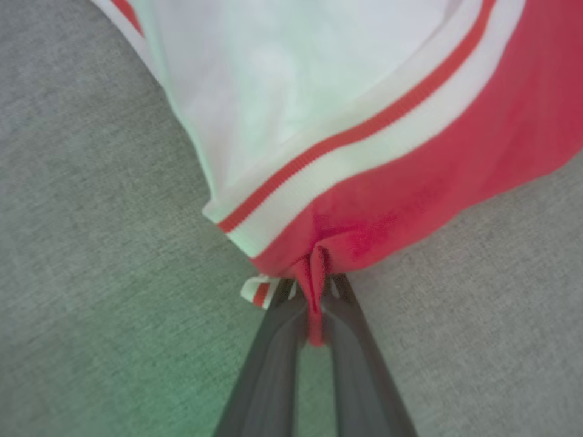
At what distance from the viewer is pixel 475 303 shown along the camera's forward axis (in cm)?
9.9

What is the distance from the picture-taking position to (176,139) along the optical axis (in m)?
0.104

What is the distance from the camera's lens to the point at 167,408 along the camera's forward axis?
99 millimetres

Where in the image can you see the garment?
(427, 176)

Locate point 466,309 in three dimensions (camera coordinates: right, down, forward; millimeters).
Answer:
(62, 32, 99)

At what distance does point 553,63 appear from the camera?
9.5 centimetres

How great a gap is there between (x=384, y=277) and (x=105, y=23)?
13.7cm

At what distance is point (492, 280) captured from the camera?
0.326ft

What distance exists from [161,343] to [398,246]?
83 millimetres

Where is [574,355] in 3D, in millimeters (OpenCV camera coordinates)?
(107, 53, 100)

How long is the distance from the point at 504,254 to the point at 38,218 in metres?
0.163

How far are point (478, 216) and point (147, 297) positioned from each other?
0.117m

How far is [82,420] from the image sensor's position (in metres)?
0.100

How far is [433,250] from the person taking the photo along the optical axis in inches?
3.92

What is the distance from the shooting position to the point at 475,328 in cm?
9.9
